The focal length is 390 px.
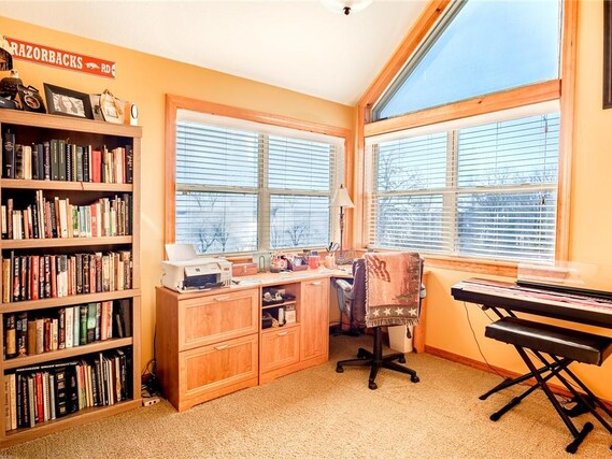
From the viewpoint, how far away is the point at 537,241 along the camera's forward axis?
2991mm

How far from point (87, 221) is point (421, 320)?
2.85m

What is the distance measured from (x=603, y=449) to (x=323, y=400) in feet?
5.36

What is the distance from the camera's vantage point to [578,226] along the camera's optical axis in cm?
271

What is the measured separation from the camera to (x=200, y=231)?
3.24 metres

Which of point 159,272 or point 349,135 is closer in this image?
point 159,272

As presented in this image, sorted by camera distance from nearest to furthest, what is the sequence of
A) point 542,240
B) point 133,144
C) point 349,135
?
point 133,144 → point 542,240 → point 349,135

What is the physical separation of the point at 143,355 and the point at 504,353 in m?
2.80

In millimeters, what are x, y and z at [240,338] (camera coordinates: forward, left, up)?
(2819, 478, -792)

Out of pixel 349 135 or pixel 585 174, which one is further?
pixel 349 135

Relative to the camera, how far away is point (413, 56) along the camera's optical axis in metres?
3.80

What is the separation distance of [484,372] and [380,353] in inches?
34.7

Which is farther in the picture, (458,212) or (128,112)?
(458,212)

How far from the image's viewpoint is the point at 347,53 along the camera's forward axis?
11.5 feet

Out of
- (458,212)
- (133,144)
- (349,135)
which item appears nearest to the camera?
(133,144)

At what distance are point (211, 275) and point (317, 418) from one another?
118cm

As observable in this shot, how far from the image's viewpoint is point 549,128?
2915 millimetres

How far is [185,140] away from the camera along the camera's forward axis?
3.12m

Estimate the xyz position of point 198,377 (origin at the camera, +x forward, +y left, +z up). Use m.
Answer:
(2.62, 0.73, -1.00)

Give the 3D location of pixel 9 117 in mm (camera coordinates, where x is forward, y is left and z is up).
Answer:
(2086, 1601, 603)

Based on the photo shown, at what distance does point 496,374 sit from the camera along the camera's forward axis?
10.2 ft

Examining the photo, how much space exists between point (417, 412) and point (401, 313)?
70 cm

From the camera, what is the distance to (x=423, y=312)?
3.62 metres
